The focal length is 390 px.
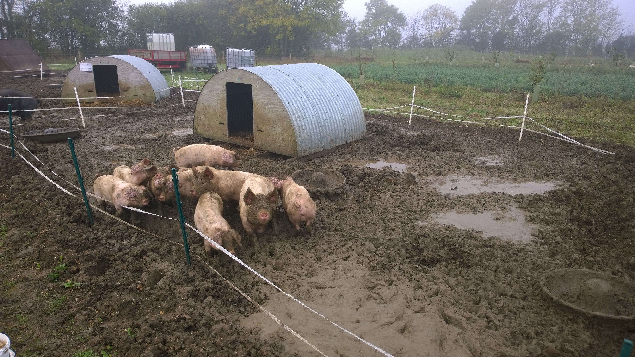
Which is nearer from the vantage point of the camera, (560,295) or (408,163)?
(560,295)

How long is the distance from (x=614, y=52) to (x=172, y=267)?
39.6 metres

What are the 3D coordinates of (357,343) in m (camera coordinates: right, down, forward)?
(0.38, 1.54, 3.67)

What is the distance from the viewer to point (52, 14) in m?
38.8

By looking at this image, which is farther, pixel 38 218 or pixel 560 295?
pixel 38 218

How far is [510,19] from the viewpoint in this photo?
184 ft

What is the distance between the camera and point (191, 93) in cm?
2086

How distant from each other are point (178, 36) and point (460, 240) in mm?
49935

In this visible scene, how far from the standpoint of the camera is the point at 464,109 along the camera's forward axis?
16219mm

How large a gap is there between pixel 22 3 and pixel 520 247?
50261mm

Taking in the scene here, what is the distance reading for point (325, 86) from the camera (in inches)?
425

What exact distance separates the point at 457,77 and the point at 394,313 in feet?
76.5

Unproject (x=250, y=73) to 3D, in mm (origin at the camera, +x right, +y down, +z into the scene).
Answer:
(-1670, -2634, 9812)

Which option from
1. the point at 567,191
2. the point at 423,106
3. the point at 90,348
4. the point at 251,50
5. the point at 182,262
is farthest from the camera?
the point at 251,50

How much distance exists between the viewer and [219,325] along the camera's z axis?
3.83m

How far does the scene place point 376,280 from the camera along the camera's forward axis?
4.62 meters

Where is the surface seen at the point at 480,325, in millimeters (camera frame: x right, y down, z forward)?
(1618, 1458, 3883)

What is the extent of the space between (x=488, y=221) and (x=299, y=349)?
4.01m

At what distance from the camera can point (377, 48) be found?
57781 mm

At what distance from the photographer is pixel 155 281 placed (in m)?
4.67

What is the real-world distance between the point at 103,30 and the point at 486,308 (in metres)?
50.1

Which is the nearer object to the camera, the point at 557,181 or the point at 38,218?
the point at 38,218

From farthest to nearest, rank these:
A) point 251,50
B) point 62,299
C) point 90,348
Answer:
point 251,50 > point 62,299 > point 90,348
